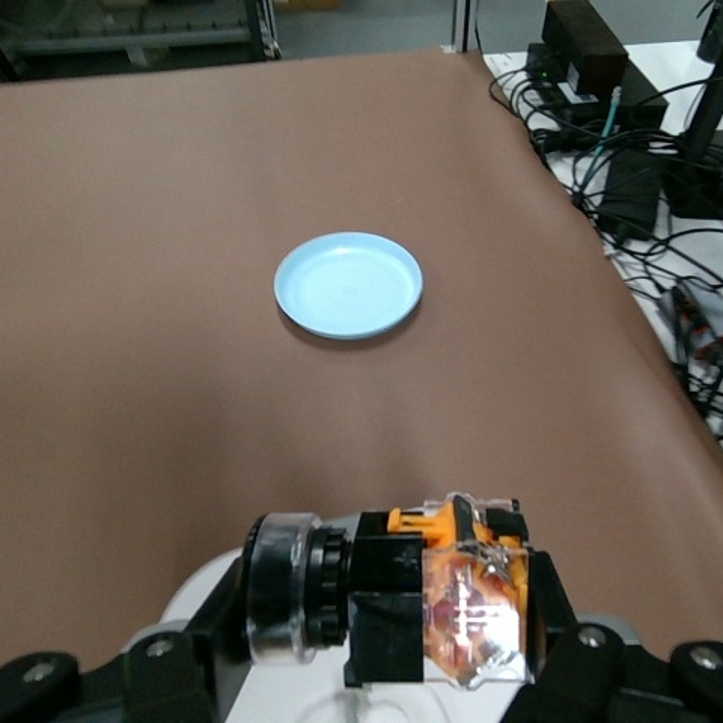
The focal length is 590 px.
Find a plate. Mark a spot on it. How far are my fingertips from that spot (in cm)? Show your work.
Where the fingertips would meet: at (391, 576), depth ≈ 16.4 cm
Plate: at (351, 285), depth ≈ 75.8 cm
Ahead = object depth - fingertip depth = 75.8 - 16.4 = 59.4 cm
Right of the fingertips ≈ -9.0 cm
Down from the fingertips ≈ -16.2 cm
Total distance = sqrt(ahead^2 + right^2 + down^2) = sqrt(59.4^2 + (-9.0)^2 + (-16.2)^2) = 62.2 cm
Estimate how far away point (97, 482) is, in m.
0.58
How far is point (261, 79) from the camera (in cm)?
110.6
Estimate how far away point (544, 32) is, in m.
1.15
